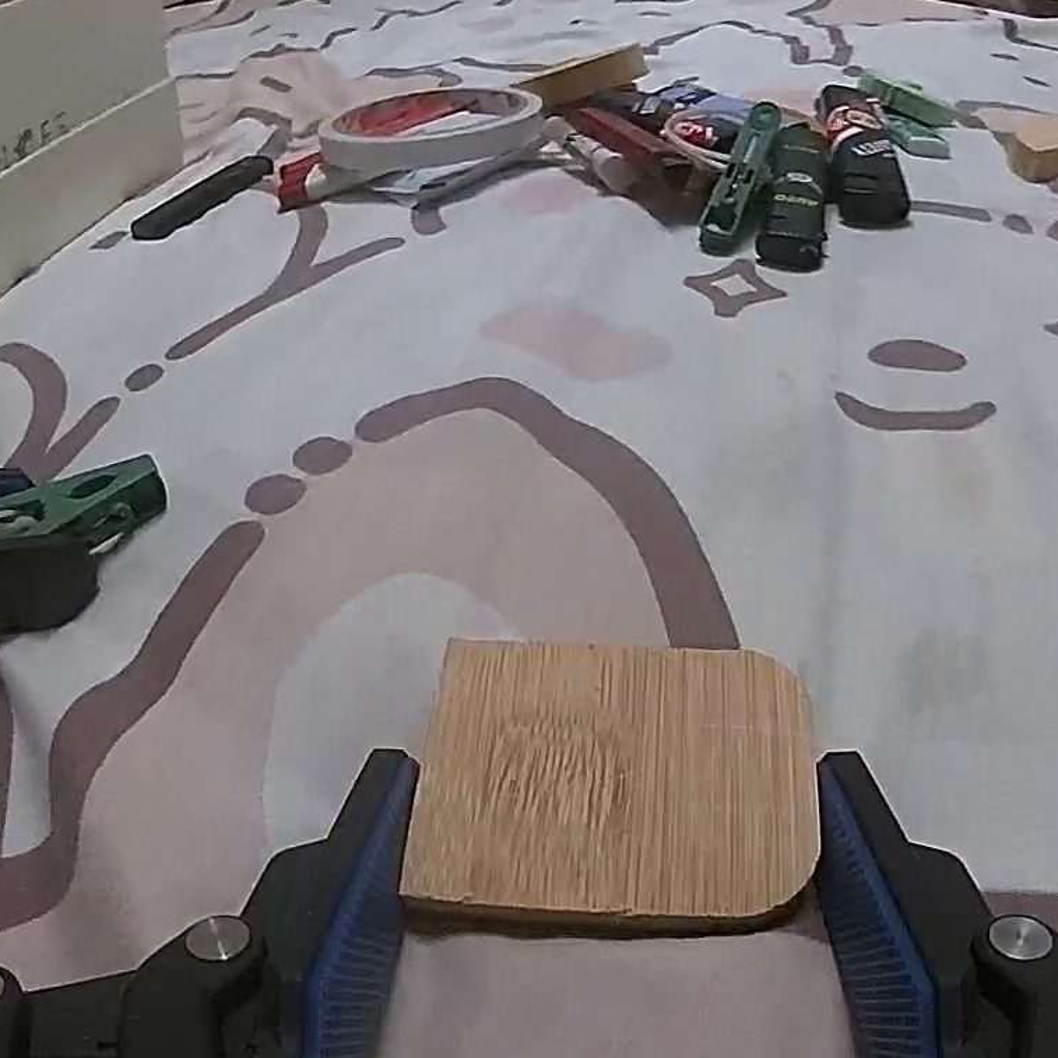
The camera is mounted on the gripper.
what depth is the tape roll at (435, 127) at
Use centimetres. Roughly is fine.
About 31 cm

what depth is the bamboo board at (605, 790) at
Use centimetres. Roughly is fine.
About 11 cm

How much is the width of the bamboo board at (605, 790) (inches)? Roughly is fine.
About 2 in

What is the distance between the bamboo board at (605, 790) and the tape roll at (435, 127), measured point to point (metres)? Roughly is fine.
About 0.29 m

